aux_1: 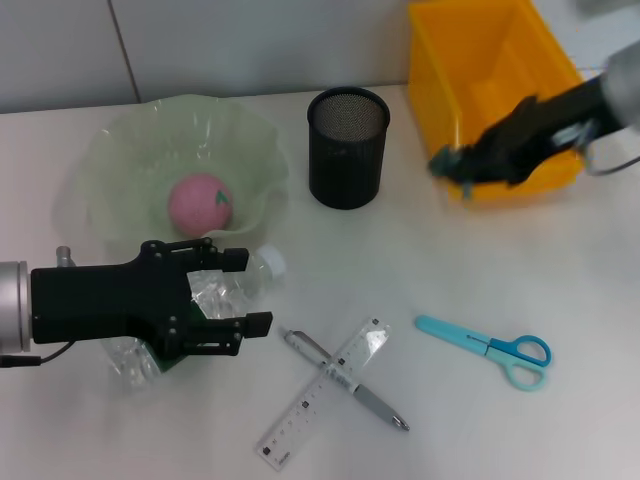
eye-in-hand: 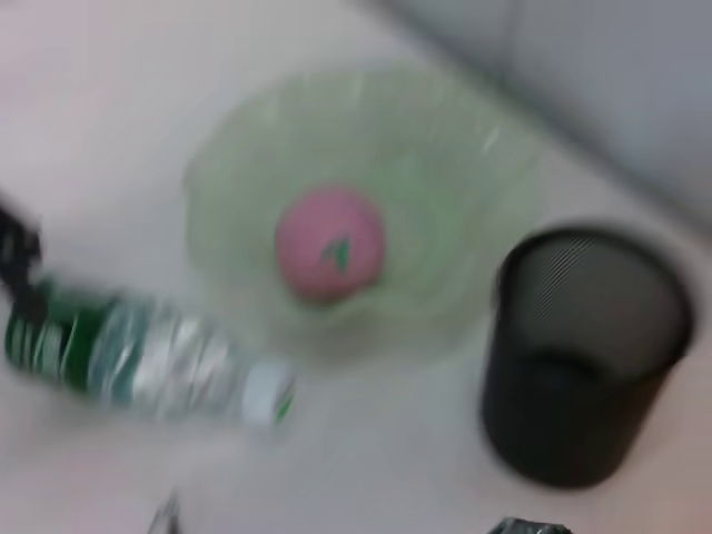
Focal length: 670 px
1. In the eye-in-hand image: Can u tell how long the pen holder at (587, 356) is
12.6 cm.
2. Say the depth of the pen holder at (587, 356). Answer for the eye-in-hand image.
34.1 cm.
